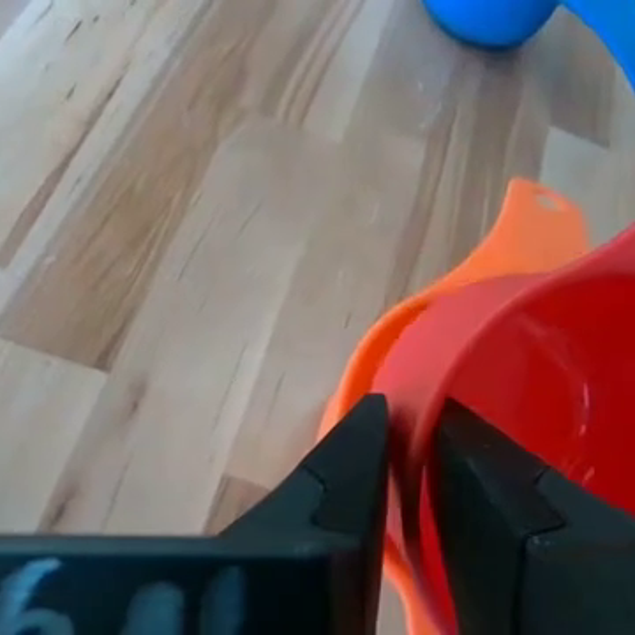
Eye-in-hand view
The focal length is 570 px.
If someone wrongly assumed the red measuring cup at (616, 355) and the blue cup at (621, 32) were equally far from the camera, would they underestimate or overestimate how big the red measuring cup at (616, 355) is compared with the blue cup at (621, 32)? overestimate
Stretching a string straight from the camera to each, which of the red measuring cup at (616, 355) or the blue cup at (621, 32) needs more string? the blue cup
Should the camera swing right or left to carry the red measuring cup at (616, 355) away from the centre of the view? left
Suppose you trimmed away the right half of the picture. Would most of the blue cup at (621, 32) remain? no
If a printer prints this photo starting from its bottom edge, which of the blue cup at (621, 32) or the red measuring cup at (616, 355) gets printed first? the red measuring cup
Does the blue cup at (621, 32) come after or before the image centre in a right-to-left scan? before
